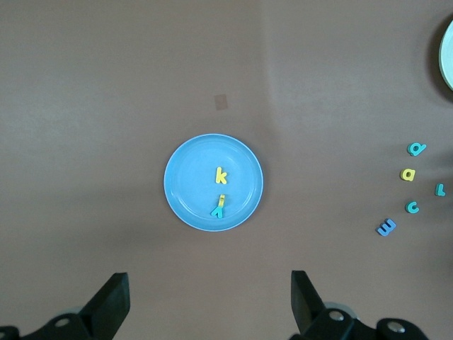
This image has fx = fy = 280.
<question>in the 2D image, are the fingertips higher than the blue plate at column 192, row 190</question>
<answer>no</answer>
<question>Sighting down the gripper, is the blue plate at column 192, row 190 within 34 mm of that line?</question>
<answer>no</answer>
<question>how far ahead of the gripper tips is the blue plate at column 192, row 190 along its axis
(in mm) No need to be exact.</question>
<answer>405 mm</answer>
